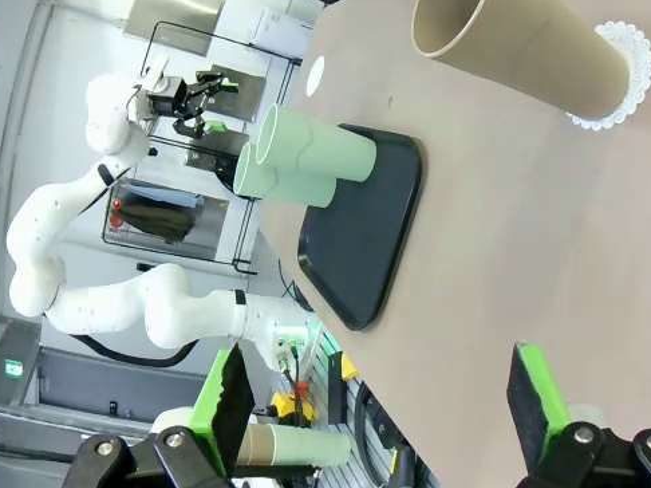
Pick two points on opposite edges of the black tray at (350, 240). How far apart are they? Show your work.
Actual span ~ 26.3 cm
Opposite edges: (331, 304), (385, 132)
Span in the image = sqrt((385 - 331)**2 + (304 - 132)**2) = 180 px
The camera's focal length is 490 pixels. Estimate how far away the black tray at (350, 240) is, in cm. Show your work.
Depth = focal length * actual span / span in the image = 490 * 26.3 / 180 = 71.6 cm
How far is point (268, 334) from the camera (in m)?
1.100
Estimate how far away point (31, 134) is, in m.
3.449
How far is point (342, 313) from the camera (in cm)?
67.2
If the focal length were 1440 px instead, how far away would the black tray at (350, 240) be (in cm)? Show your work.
Depth = focal length * actual span / span in the image = 1440 * 26.3 / 180 = 210.4 cm
